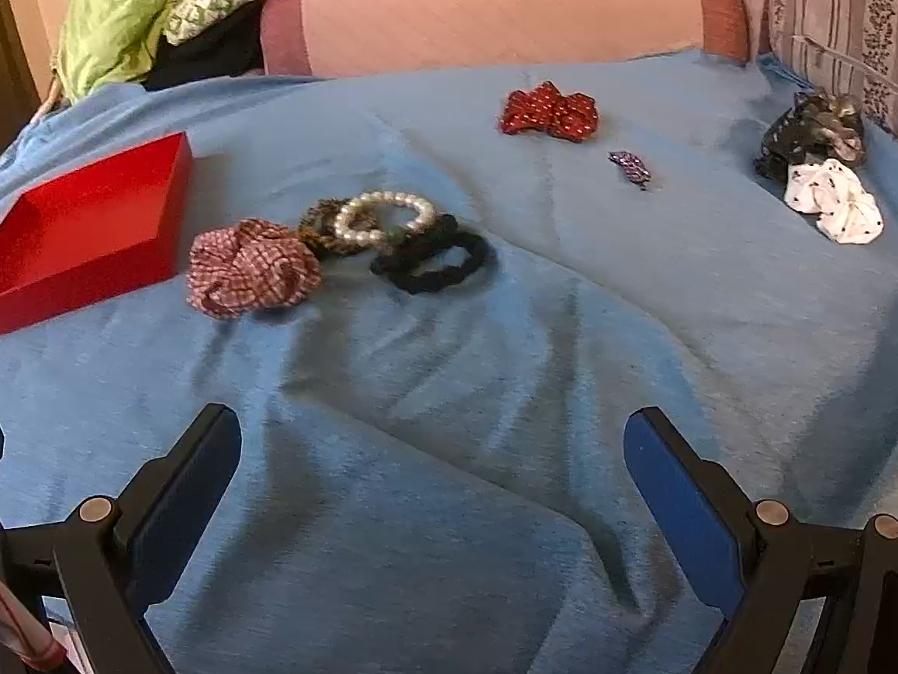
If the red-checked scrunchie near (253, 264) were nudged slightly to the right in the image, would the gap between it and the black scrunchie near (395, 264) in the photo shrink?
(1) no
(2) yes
(2)
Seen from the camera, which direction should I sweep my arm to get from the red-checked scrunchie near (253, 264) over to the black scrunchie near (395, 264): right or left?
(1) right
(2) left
(1)
